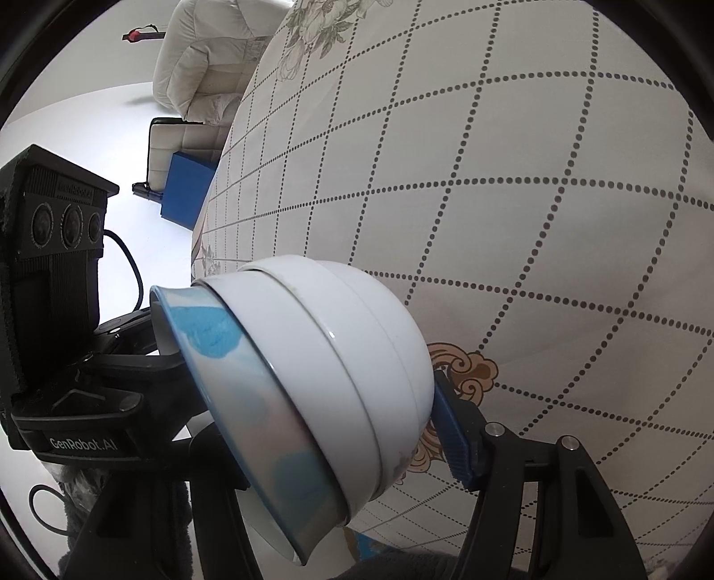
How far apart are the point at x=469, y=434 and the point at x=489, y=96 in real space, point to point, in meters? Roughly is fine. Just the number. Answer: 0.15
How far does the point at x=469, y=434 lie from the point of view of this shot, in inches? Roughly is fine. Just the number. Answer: 3
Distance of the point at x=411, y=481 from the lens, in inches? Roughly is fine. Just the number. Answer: 9
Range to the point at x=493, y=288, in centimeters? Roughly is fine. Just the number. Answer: 13
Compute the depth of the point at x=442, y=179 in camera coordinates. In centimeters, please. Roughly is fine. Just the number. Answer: 14
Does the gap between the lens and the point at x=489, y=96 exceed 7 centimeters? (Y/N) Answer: Y.
